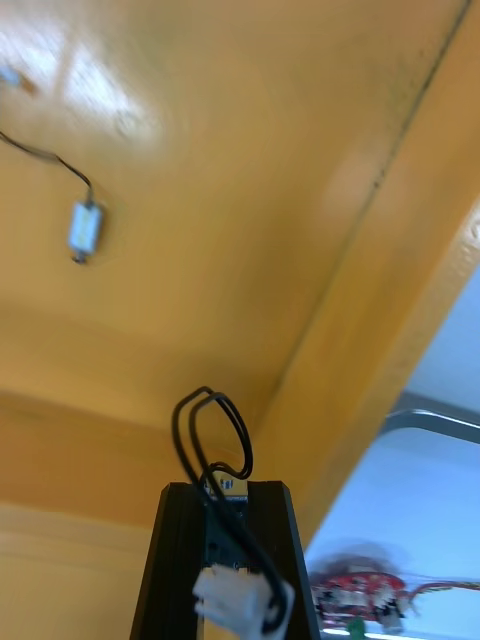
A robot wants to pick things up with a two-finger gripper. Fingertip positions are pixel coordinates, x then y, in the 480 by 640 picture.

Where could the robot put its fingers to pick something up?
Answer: [[50, 219], [120, 243]]

